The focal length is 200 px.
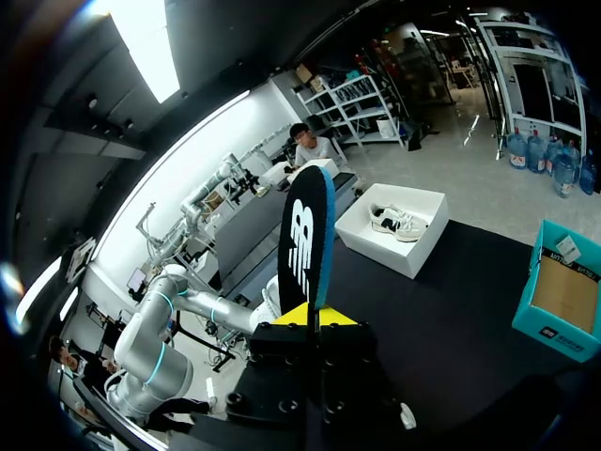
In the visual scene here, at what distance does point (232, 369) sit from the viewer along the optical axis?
158.9 centimetres

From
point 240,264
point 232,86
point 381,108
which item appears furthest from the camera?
point 232,86

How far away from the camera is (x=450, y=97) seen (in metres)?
3.294

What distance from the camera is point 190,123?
329.1 centimetres

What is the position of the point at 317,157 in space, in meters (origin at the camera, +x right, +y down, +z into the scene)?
(0.034, -0.802, 2.038)

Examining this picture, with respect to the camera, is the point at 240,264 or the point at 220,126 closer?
the point at 240,264

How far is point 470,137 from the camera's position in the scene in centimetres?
219.2

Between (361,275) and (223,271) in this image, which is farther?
(223,271)

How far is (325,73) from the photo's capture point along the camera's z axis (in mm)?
2820

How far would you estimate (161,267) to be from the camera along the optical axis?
143.2cm

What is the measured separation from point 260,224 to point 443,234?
142.9 cm

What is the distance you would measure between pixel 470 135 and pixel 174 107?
584.8 cm

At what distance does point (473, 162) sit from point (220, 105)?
4941 mm

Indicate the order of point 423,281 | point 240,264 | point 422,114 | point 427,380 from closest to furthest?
point 427,380, point 423,281, point 240,264, point 422,114

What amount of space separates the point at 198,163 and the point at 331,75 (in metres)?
3.325

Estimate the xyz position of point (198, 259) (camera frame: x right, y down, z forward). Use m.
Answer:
(-1.657, 0.406, 2.451)

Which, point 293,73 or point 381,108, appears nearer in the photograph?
point 381,108

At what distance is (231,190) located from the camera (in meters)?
3.776

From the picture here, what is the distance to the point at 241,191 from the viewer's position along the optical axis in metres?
3.513

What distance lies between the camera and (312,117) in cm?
392.7

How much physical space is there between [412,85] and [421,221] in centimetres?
545.8

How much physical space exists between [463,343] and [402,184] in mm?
2302

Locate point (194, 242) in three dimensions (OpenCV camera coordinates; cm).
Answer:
(-260.1, 25.0, 371.8)
